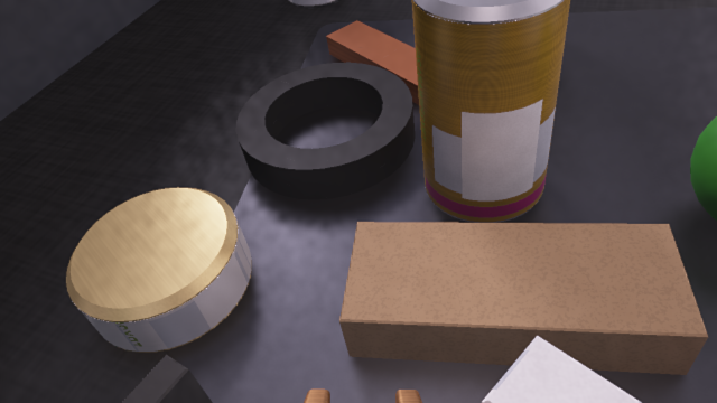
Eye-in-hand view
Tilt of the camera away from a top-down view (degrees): 46
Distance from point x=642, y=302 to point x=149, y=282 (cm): 20.9
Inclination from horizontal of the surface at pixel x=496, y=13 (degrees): 45
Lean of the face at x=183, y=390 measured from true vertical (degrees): 0
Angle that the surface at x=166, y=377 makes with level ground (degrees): 0
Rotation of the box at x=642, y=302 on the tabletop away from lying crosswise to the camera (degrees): 8
